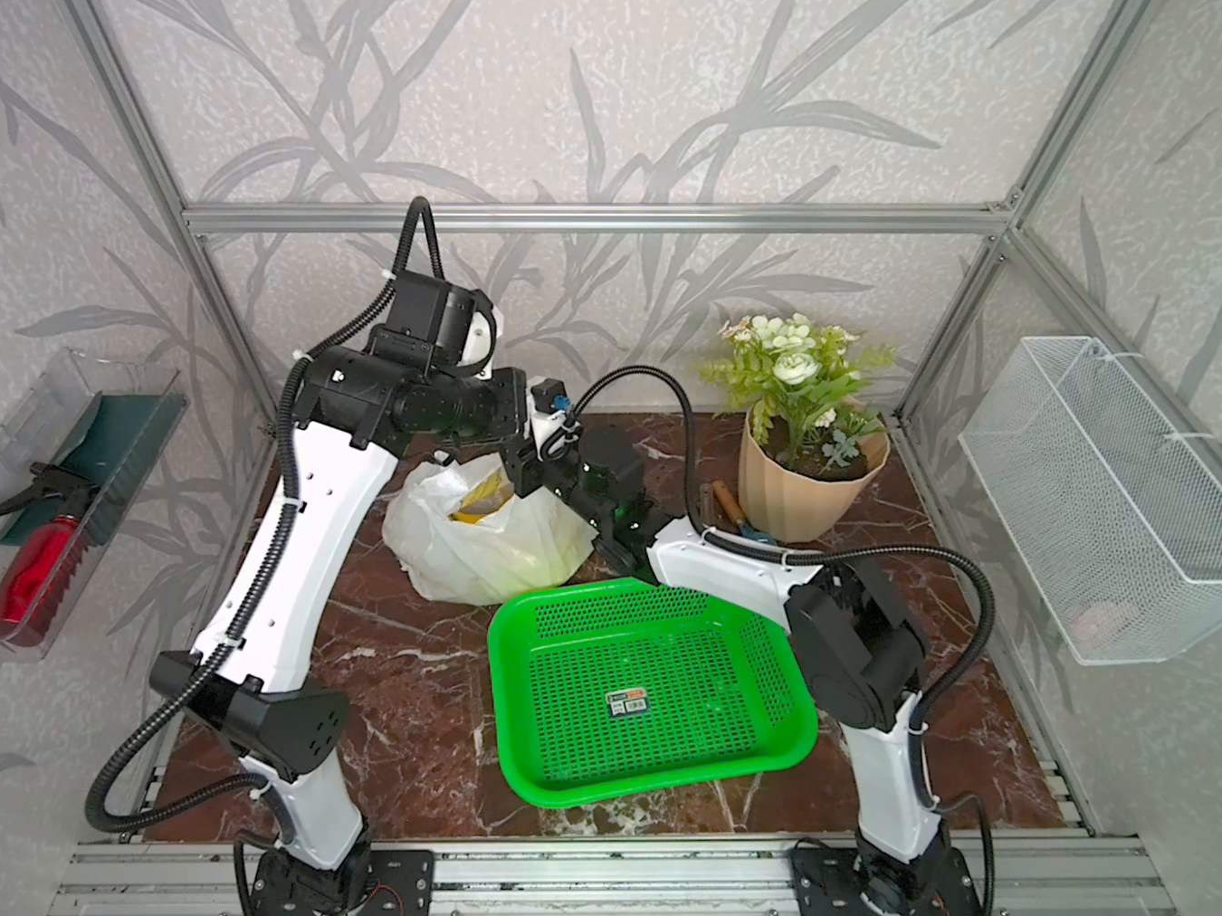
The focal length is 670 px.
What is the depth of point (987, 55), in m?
0.818
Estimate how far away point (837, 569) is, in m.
0.572
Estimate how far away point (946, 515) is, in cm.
114.1
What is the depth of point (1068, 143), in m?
0.864
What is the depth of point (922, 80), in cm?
84.5
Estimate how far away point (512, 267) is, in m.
1.042
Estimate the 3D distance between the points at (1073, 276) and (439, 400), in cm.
86.6
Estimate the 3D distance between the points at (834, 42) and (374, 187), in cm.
62.3
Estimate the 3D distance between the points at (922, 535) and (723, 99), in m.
0.720
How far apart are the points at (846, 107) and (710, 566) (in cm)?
65.4
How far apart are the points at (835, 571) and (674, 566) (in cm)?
15.5
